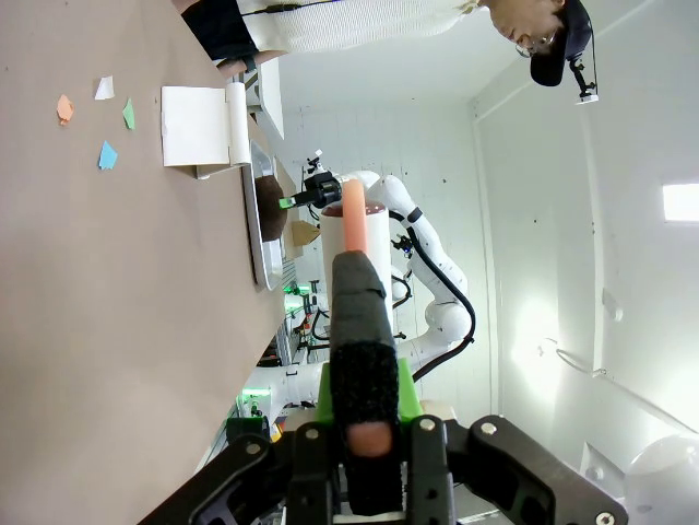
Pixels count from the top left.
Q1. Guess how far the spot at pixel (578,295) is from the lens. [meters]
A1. 2.565 meters

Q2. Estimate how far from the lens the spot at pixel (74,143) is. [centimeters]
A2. 23.7 centimeters

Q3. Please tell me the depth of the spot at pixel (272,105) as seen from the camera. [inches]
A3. 59.4 inches

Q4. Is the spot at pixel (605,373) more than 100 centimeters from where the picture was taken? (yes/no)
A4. Yes

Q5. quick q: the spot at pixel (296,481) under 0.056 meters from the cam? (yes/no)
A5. No

